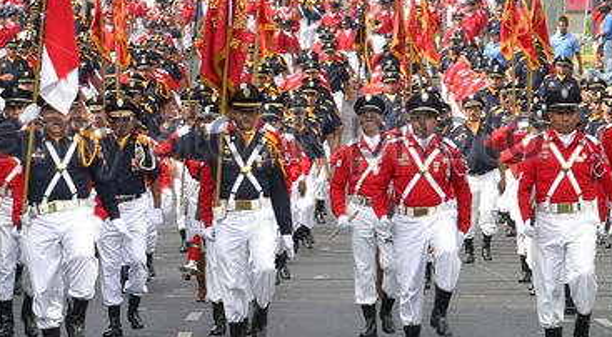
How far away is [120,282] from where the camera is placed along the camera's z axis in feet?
69.9

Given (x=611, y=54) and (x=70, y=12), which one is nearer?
(x=70, y=12)

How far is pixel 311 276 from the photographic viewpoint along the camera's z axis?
26394 millimetres

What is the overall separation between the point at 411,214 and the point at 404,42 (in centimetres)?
1648

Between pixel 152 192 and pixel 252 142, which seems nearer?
pixel 252 142

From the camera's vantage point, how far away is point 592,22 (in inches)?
2804

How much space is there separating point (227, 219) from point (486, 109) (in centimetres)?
1123

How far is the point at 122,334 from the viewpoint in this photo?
2071 cm

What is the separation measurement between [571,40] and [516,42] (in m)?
8.11

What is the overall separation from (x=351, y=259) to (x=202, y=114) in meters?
3.38

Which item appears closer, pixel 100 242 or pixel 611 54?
pixel 100 242

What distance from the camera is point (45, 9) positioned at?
759 inches

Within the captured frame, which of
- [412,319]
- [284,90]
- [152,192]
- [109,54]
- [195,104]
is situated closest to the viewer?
[412,319]

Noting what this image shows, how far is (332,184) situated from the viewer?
20077 mm

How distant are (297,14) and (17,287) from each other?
4298 cm

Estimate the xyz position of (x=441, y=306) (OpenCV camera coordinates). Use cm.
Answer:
(106, 108, 2039)

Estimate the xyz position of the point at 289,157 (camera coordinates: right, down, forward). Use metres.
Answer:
(-0.15, -0.10, 23.91)

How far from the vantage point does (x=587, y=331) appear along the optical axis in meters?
18.6

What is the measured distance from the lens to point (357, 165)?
21.1 meters

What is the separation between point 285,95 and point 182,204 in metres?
3.47

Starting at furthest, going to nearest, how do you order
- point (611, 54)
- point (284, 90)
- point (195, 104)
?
1. point (611, 54)
2. point (284, 90)
3. point (195, 104)

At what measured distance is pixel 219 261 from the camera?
1874cm

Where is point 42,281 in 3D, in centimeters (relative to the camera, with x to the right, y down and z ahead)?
(-187, 80, 1829)
